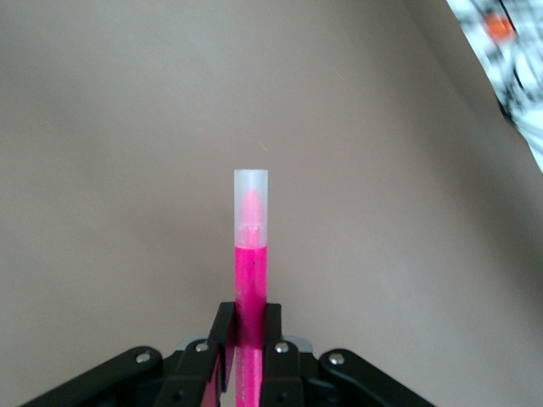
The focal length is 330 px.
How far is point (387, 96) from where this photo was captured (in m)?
0.431

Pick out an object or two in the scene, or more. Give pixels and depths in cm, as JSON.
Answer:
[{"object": "pen", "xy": [249, 253], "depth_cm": 14.8}]

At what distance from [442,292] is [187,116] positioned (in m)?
0.442

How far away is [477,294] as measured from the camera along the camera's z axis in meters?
0.503

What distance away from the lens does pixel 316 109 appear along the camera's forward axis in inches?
16.52

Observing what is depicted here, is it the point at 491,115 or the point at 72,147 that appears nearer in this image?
the point at 72,147

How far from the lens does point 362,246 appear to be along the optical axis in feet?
1.508

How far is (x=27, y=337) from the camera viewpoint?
1.337 ft

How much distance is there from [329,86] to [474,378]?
0.514 metres

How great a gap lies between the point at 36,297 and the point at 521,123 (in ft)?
2.227

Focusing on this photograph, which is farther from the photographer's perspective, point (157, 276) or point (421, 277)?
point (421, 277)

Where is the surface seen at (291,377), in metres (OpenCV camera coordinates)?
(0.005, 0.052, 0.098)

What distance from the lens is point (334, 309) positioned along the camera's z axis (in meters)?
0.468

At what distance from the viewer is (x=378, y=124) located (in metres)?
0.435

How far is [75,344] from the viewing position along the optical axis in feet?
1.372

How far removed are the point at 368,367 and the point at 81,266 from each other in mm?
403

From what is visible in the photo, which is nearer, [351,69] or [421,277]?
[351,69]

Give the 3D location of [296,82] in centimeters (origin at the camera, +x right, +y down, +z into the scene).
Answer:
(2.9, -15.3, 41.1)
